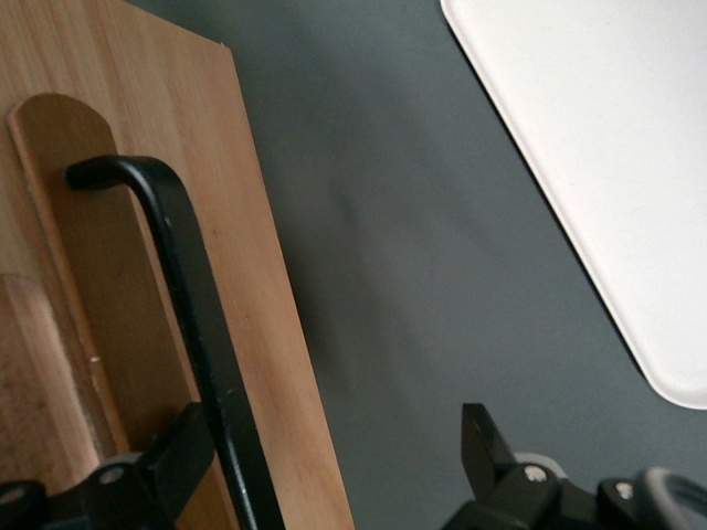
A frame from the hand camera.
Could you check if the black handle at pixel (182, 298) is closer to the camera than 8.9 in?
yes
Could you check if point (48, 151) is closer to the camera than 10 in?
yes
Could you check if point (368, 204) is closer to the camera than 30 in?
yes
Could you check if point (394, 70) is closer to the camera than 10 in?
no
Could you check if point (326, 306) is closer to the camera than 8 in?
no
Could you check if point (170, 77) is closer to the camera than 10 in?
yes
